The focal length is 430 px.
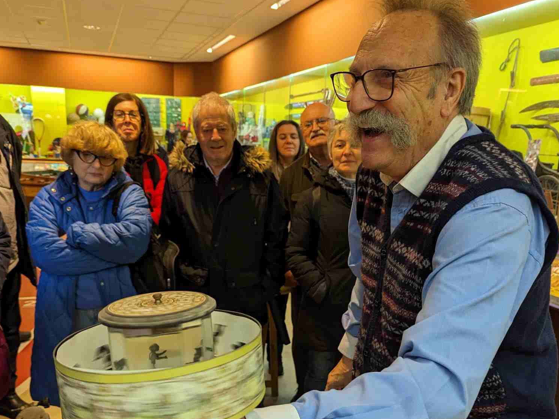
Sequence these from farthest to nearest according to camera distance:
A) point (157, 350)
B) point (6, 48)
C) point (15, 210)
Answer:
point (6, 48), point (15, 210), point (157, 350)

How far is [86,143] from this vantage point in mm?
1922

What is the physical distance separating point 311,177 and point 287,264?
27.9 inches

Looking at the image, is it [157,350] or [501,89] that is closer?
[157,350]

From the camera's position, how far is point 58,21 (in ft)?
21.2

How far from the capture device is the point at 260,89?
6784 mm

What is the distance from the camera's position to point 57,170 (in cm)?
663

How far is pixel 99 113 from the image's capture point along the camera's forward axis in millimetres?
8926

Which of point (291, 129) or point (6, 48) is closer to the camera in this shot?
point (291, 129)

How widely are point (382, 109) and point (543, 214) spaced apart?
14.8 inches

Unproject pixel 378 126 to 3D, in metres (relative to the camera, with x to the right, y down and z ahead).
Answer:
(0.21, -0.18, 0.92)

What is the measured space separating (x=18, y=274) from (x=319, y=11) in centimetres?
427

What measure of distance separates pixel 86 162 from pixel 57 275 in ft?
1.65

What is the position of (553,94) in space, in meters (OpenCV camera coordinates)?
(1.55, -0.65, 2.37)

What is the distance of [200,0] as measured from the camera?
5.30 metres

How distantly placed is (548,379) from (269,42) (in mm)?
6405

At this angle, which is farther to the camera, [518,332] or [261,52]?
[261,52]

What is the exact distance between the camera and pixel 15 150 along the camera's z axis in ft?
8.46

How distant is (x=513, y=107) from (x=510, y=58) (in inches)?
12.3

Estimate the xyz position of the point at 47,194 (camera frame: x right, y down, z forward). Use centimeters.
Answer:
(-102, -7, 193)

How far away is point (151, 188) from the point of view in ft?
8.48

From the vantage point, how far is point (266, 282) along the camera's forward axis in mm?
2128

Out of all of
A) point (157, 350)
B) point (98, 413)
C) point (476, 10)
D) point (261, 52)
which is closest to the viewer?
point (98, 413)
